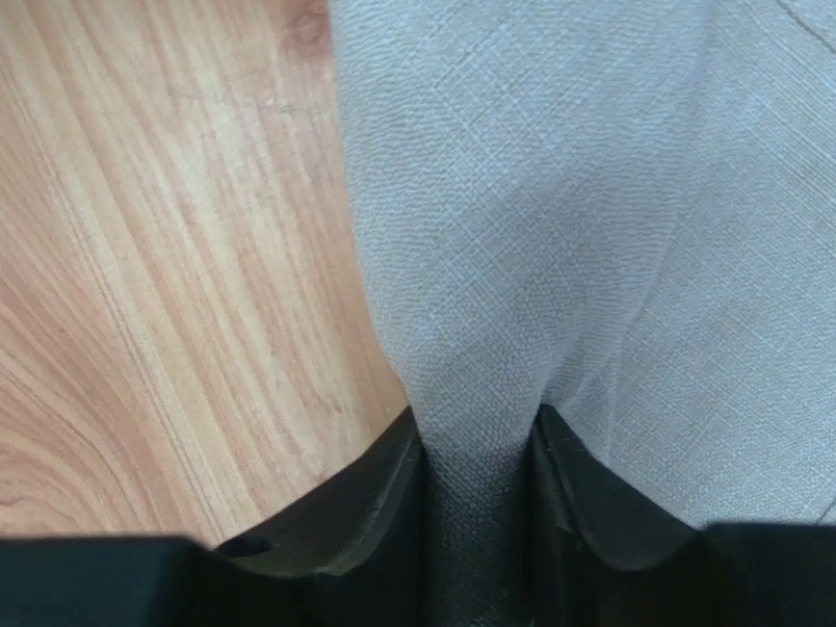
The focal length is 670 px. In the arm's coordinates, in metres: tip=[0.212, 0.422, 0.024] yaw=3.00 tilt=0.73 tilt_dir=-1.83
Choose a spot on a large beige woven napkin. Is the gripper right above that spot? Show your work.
Large beige woven napkin: at (706, 245)
Spot straight below the gripper: (475, 421)
Error right in the image ≈ 0.054 m
Error up in the image ≈ 0.038 m
Image right, in the arm's axes = (cos(yaw), sin(yaw)) = (cos(3.00), sin(3.00)) = (-0.990, 0.141)
Image up, in the arm's axes = (-sin(yaw), cos(yaw)) = (-0.141, -0.990)
Move = error right × image right + error up × image up = 0.054 × (-0.990, 0.141) + 0.038 × (-0.141, -0.990) = (-0.059, -0.030) m
Target = tip + move = (0.212, 0.422) + (-0.059, -0.030) = (0.153, 0.392) m
Distance to move = √((-0.059)² + (-0.030)²) = 0.066 m
Lined up (within 0.02 m)? 0.066 ≥ 0.02, so no
